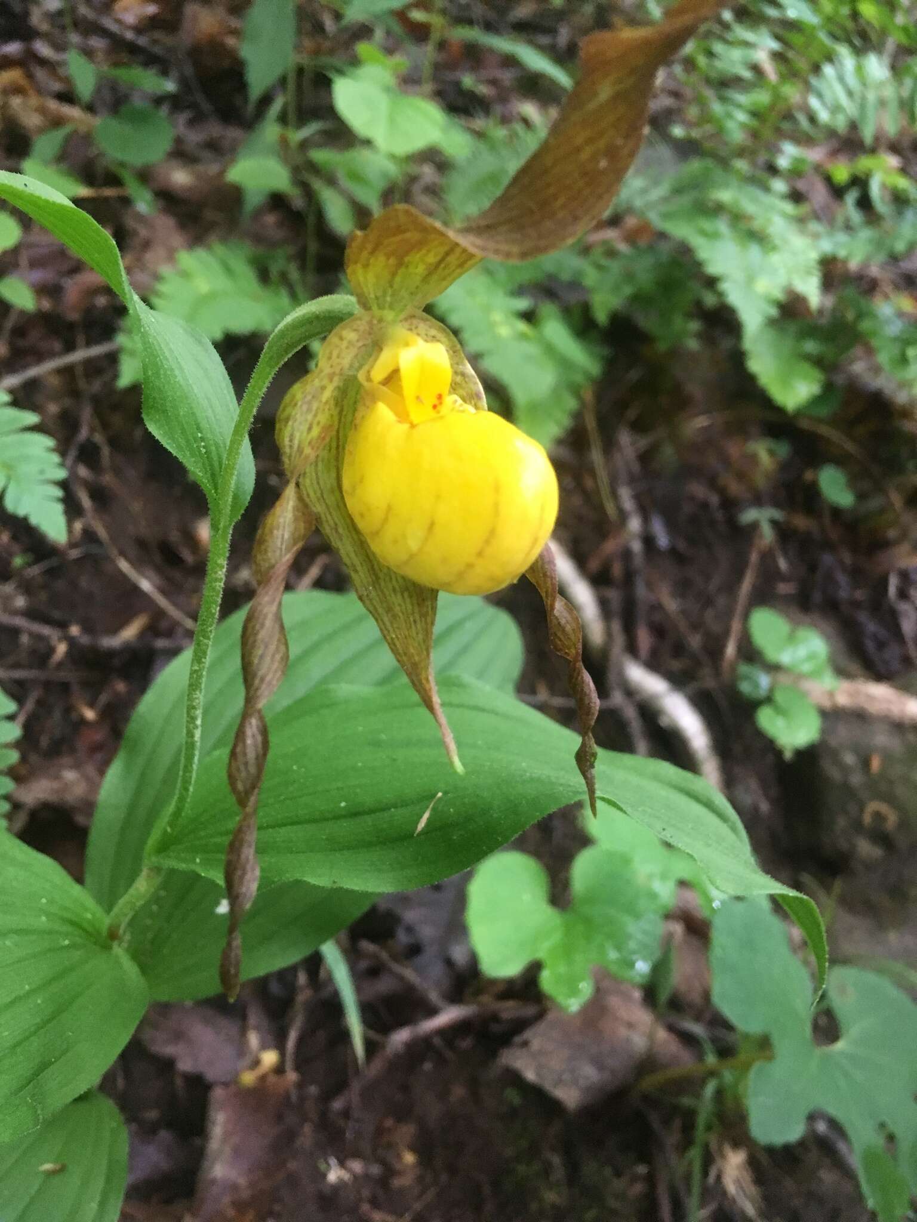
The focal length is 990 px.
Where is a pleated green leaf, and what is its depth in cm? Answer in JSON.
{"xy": [461, 812], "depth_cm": 21.2}
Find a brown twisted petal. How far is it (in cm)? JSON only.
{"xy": [257, 696], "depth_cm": 18.3}
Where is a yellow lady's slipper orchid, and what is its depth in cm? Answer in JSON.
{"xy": [443, 478], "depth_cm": 18.4}
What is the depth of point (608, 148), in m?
0.16
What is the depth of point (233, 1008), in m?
0.31
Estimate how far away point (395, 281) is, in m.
0.20
